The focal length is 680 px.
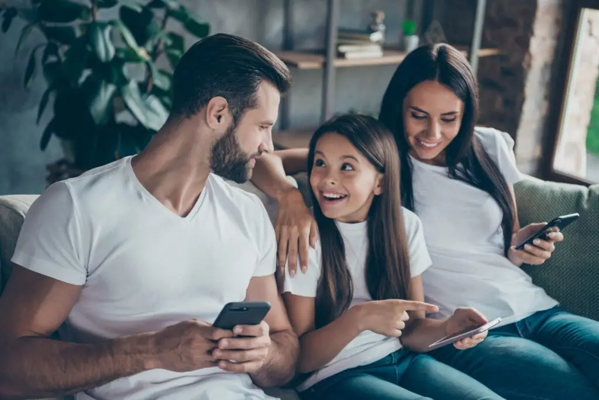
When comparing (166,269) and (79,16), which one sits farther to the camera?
(79,16)

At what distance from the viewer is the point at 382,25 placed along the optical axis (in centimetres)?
338

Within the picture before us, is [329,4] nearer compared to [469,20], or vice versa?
[329,4]

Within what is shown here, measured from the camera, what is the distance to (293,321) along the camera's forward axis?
154 centimetres

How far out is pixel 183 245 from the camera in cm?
130

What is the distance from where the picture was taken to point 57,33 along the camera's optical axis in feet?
8.47

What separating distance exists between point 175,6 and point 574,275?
5.91 ft

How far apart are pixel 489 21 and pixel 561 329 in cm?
241

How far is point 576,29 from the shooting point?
3529 millimetres

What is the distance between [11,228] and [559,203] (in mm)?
1465

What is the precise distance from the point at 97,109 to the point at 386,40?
6.18 ft

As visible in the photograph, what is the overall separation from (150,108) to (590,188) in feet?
5.26

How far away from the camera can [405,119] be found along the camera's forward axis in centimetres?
187

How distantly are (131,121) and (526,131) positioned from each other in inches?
81.4

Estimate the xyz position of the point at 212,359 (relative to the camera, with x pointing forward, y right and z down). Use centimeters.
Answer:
(117, -15, 27)

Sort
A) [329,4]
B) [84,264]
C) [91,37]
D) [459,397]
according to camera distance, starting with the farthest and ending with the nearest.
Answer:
[329,4]
[91,37]
[459,397]
[84,264]

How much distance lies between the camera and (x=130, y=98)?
2.57m

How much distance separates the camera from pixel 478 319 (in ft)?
5.01

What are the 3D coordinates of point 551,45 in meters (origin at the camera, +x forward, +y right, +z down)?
(3.59, 1.32, -0.81)

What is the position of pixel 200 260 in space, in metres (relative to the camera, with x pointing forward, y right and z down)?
(1.32, -0.19, 0.12)

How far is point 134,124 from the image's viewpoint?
316 cm

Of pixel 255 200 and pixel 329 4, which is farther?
pixel 329 4

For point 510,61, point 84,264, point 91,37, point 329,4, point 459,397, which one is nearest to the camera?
point 84,264
